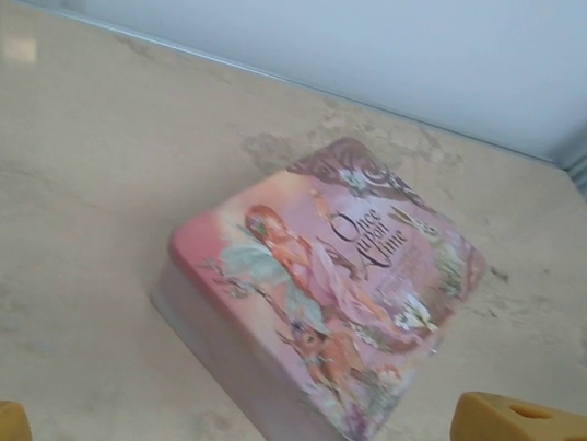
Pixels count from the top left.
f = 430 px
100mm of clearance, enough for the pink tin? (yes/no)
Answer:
No.
